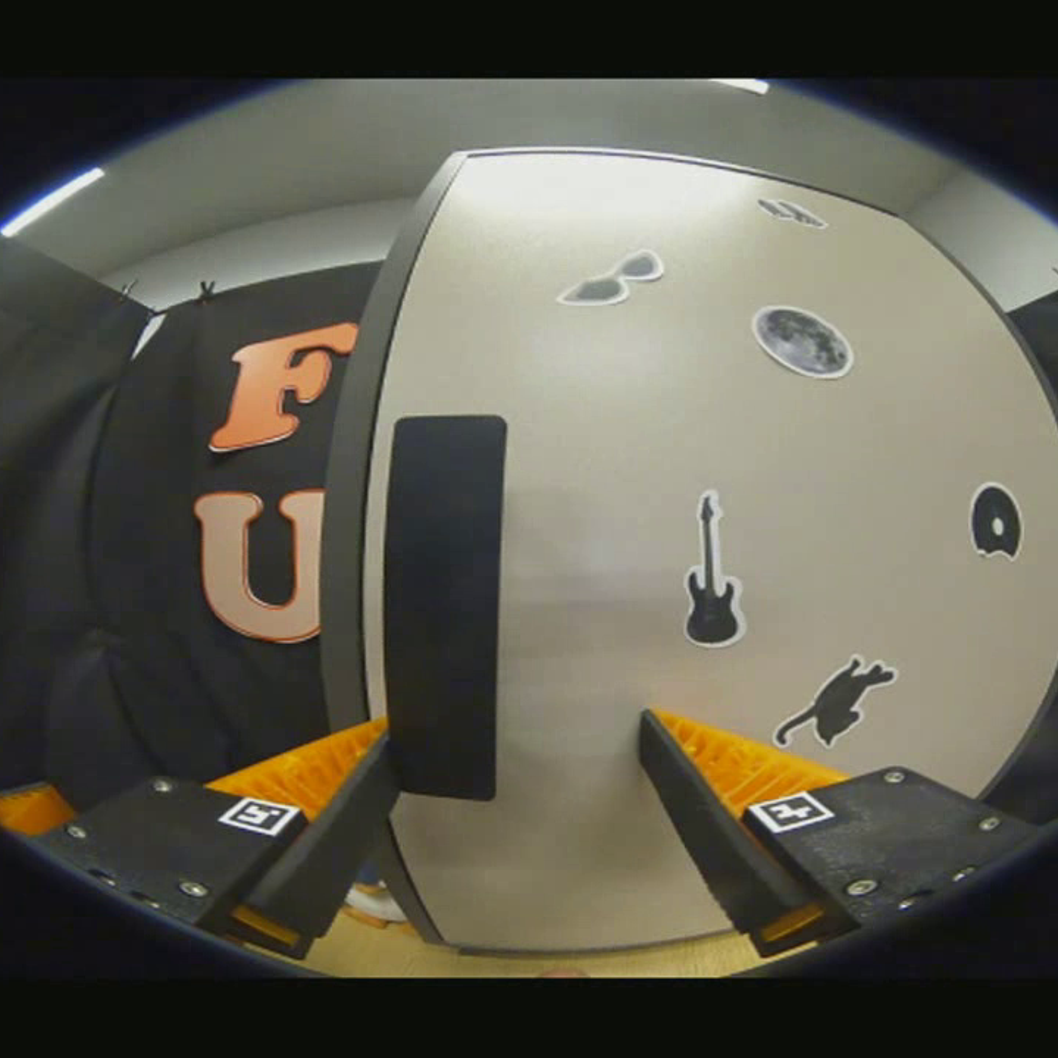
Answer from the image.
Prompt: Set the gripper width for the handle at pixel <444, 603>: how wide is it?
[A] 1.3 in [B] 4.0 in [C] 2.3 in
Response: A

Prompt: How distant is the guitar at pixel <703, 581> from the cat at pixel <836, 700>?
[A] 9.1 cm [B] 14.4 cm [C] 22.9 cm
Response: A

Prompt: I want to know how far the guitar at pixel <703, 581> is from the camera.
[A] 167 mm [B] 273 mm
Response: A

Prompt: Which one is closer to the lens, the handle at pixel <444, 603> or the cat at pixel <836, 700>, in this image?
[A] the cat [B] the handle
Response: B

